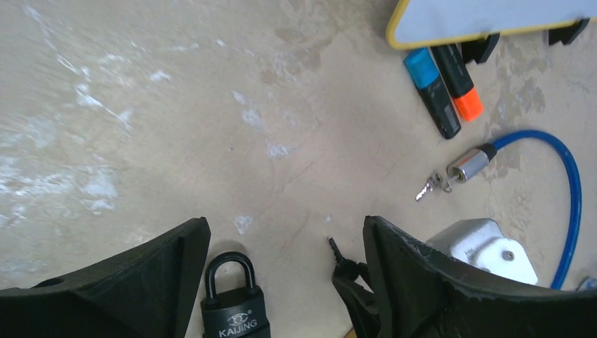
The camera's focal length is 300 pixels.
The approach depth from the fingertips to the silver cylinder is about one hundred fifty-five millimetres.
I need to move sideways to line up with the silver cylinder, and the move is one hundred ninety-seven millimetres right.
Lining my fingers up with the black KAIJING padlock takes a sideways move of fifty millimetres left.
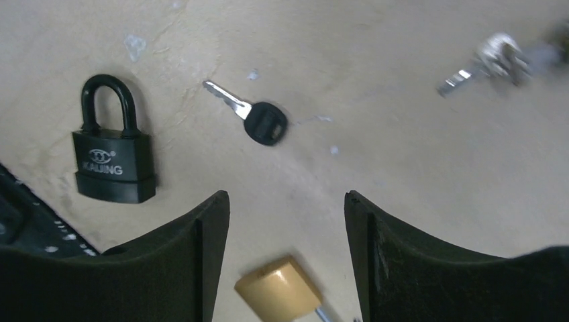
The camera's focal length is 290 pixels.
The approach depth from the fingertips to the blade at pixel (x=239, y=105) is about seventy-one millimetres.
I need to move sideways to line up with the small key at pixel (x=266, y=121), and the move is fourteen millimetres left.
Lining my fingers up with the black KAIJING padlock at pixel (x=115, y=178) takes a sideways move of one hundred twenty-one millimetres left.
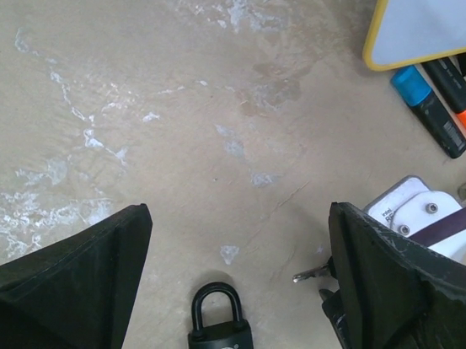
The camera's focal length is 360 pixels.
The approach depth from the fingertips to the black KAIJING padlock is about ten millimetres.
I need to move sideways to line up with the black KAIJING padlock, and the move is sixteen millimetres left.
